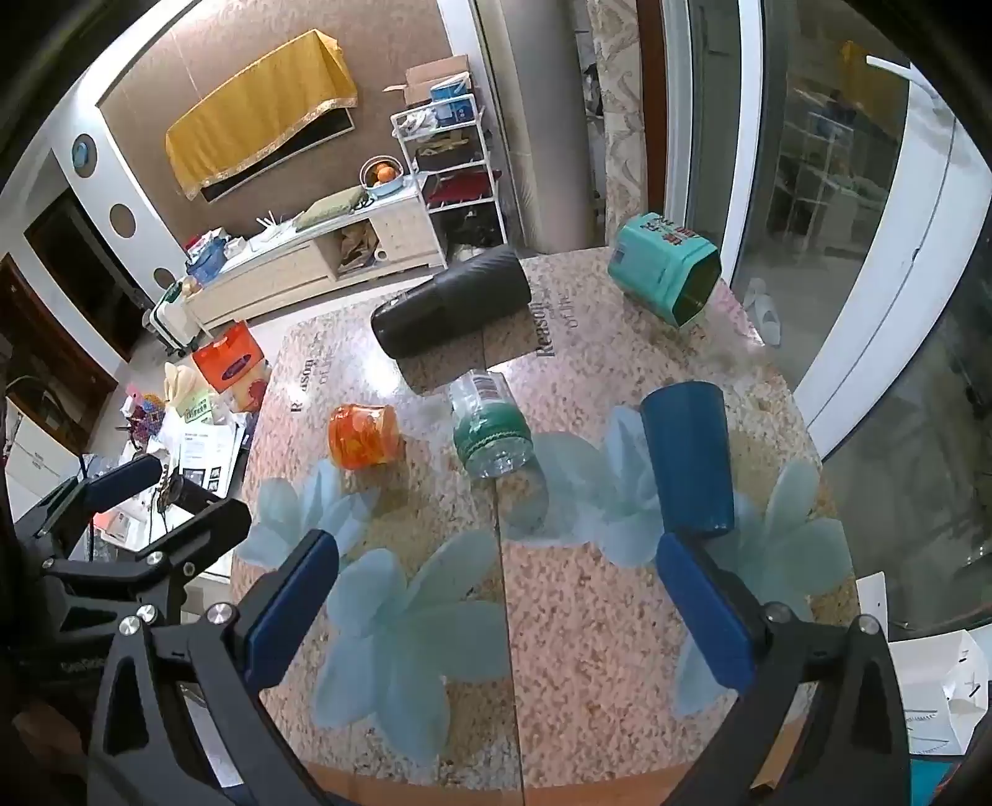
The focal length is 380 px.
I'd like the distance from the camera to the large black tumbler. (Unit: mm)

389 mm

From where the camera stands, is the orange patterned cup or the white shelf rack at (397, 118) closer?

the orange patterned cup

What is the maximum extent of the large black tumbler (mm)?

175 mm

